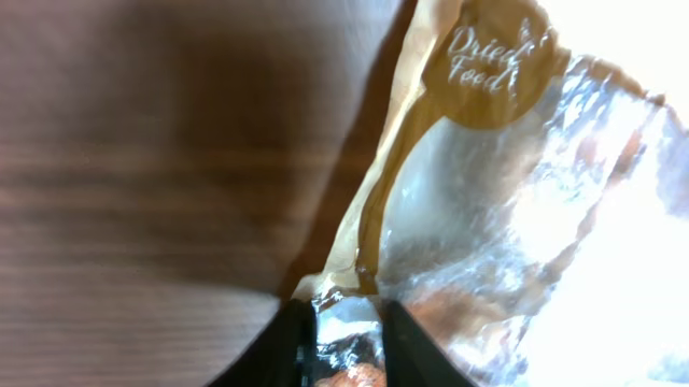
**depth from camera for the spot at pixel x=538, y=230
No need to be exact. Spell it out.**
Ten centimetres.

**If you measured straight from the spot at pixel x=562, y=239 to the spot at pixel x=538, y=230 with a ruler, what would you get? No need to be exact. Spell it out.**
One centimetre.

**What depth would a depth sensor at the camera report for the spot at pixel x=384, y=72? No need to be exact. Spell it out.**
Eight centimetres.

